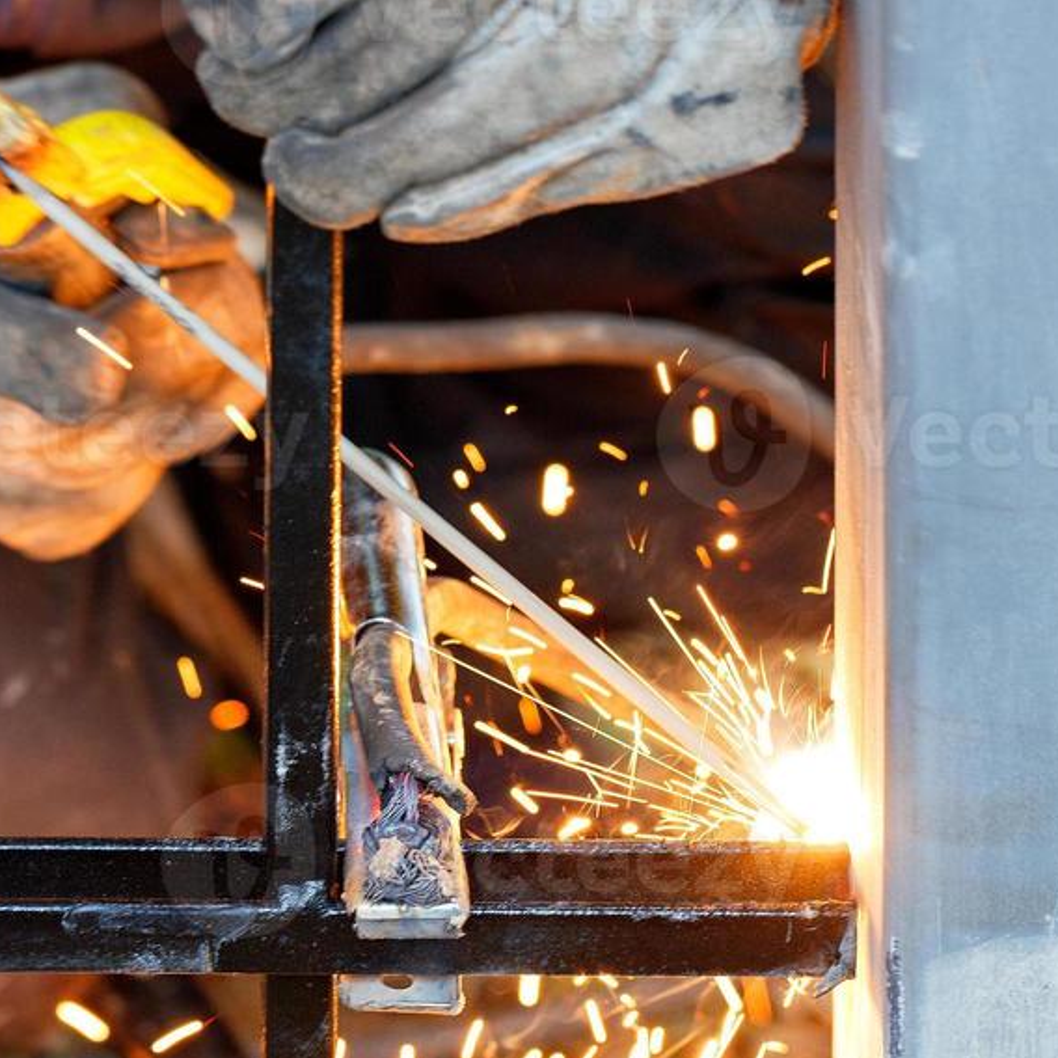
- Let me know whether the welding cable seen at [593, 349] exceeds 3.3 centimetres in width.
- no
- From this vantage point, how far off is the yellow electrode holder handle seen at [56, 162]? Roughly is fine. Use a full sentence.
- The range from the camera to the yellow electrode holder handle seen at [56, 162] is 99 centimetres.
